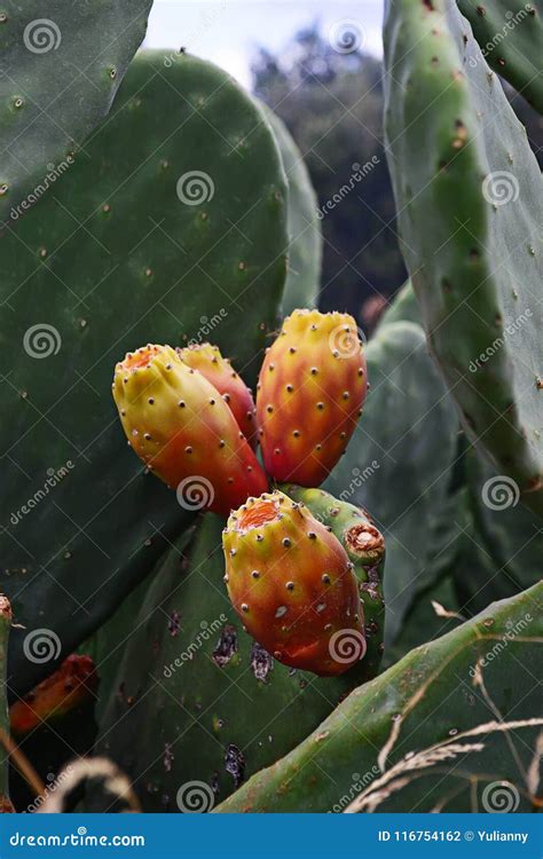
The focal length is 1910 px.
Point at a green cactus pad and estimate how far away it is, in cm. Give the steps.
Position in the image: (401, 462)
Edges: (385, 654), (401, 322)
Apparent span = sqrt((401 - 385)**2 + (654 - 322)**2) = 332 px
Real span ~ 17.5 cm
Depth = focal length * real span / apparent span = 1910 * 17.5 / 332 = 100.7 cm
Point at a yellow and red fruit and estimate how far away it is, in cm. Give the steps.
Position in the image: (293, 585)
Edges: (248, 501), (341, 672)
Apparent span = sqrt((341 - 248)**2 + (672 - 501)**2) = 195 px
Real span ~ 7.3 cm
Depth = focal length * real span / apparent span = 1910 * 7.3 / 195 = 71.5 cm
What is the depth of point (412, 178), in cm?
69.3
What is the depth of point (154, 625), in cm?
86.4
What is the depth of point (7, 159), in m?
0.754
